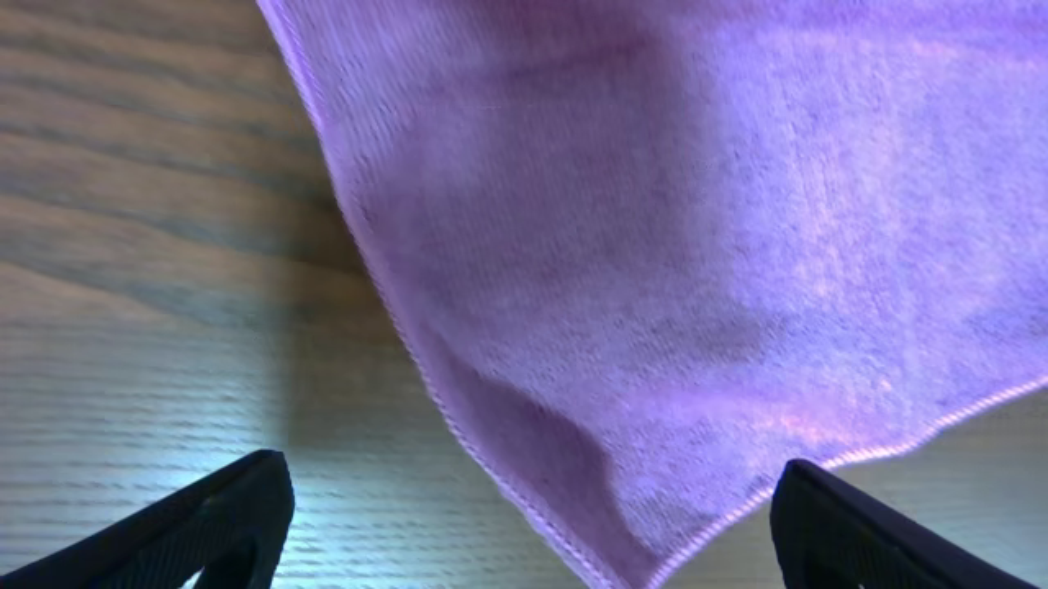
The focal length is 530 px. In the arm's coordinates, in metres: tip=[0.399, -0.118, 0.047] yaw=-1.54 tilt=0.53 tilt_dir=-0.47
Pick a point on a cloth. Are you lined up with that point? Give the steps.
Cloth: pixel (693, 198)
Spot straight below the gripper: (468, 415)
Offset right in the image ~ 0.070 m
Offset up in the image ~ 0.065 m
Image right, in the arm's axes = (cos(yaw), sin(yaw)) = (cos(-1.54), sin(-1.54)) = (0.031, -1.000)
Image up, in the arm's axes = (-sin(yaw), cos(yaw)) = (1.000, 0.031)
Move = offset right * image right + offset up * image up = 0.070 * (0.031, -1.000) + 0.065 * (1.000, 0.031) = (0.067, -0.068) m
Target = tip + move = (0.399, -0.118) + (0.067, -0.068) = (0.466, -0.186) m
Length of the move = sqrt(0.067**2 + (-0.068)**2) = 0.095 m
Lined up (within 0.02 m)? 0.095 >= 0.02, so no
